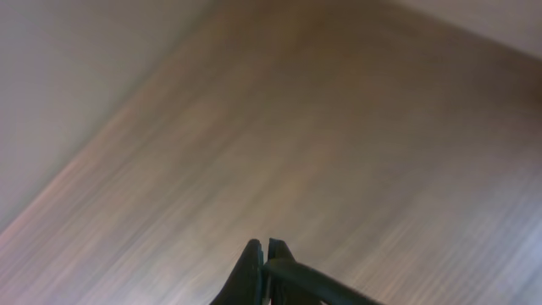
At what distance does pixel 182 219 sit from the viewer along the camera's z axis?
42.3cm

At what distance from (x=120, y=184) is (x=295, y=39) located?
1.299 feet

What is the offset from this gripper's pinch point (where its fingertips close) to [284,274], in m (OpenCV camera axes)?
(0.004, -0.005, -0.028)

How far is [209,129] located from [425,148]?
32.7cm

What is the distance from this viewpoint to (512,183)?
0.33 meters

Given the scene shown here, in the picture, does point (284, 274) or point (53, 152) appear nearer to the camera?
point (284, 274)

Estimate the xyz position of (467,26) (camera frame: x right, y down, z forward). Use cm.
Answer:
(29.4, -18.4, 40.0)

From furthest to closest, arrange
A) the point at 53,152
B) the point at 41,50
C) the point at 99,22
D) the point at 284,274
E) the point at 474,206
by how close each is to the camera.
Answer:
1. the point at 53,152
2. the point at 99,22
3. the point at 41,50
4. the point at 474,206
5. the point at 284,274

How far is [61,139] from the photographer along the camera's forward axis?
0.50 metres

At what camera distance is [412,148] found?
370 mm

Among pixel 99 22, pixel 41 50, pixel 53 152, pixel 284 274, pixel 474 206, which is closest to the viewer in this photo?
pixel 284 274

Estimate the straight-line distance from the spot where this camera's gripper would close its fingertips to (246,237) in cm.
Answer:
30.7

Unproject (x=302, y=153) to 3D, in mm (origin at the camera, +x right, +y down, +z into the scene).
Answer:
(51, 3, 407)

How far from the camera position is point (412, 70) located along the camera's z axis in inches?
15.98

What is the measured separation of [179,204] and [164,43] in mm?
319

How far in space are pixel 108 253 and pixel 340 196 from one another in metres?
0.37

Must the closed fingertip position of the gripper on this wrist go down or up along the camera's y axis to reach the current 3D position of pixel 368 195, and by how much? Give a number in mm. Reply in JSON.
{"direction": "down", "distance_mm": 23}

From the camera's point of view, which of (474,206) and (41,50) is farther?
(41,50)

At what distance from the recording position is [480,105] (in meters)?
0.36

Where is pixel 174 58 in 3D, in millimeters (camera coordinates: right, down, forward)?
(-187, -186, 543)

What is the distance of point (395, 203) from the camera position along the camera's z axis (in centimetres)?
35.2

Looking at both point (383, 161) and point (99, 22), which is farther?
point (99, 22)

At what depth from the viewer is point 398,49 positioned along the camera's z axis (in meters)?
0.42

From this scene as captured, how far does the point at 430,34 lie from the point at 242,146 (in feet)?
1.11

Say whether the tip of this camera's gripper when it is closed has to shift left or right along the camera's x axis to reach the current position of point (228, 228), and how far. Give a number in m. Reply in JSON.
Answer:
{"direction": "left", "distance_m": 0.058}

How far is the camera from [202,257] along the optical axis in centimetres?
39.5

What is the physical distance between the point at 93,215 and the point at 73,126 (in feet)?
0.56
